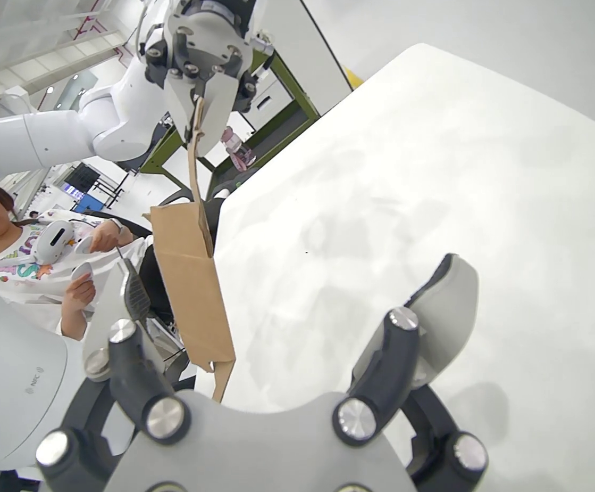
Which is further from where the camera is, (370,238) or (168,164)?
(168,164)

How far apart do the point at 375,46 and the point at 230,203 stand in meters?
1.708

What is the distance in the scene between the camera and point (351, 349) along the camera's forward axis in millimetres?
282

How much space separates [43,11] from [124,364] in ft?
22.182

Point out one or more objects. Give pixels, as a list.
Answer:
- carton [191, 271]

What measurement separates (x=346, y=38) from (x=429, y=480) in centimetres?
263.0

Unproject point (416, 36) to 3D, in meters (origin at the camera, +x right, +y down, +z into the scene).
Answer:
(0.705, -1.236, 1.435)

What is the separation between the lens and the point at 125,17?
427.9 cm

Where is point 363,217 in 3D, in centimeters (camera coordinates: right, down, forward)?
(9.1, -4.2, 36.3)

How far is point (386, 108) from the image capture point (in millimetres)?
441

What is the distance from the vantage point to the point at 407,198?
13.00 inches

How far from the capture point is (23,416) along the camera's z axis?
297mm

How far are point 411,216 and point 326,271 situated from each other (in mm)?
128

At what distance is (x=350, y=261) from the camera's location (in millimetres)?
342

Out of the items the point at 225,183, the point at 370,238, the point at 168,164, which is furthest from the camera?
the point at 168,164

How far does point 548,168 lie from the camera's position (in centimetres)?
24.1

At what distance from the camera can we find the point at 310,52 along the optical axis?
1255mm

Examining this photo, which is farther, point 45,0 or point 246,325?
point 45,0
